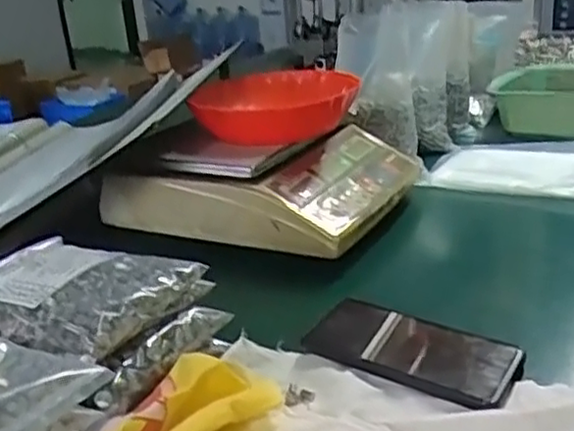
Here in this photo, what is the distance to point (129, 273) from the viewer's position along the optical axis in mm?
513

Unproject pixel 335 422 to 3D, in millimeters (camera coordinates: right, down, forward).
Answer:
(33, 141, 462)

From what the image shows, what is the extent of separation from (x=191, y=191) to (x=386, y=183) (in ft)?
0.77

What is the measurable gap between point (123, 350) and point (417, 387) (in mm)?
217

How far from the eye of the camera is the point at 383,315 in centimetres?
57.9

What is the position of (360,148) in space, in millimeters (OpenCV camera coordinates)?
(93, -85, 854)

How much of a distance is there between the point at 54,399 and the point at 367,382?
232mm

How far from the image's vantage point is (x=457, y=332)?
546mm

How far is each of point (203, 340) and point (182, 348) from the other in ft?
0.07

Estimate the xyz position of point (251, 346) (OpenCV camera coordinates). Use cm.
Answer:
(-2.9, 10.7, 55.5)

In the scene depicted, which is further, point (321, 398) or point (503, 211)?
point (503, 211)

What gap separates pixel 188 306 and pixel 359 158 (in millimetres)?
376

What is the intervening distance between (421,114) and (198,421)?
683mm

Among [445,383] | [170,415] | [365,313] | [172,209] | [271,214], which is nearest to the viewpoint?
[170,415]

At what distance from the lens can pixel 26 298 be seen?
0.48 m

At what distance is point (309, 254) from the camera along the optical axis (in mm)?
698

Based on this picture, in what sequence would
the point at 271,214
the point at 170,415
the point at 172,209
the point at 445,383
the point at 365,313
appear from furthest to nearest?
the point at 172,209 → the point at 271,214 → the point at 365,313 → the point at 445,383 → the point at 170,415

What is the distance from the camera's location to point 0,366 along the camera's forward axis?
40.0cm

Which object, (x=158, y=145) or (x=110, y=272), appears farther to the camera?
(x=158, y=145)

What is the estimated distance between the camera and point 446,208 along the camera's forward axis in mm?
880

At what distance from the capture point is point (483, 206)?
859 millimetres

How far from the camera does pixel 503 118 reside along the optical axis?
1.08 meters

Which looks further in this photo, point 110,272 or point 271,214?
point 271,214
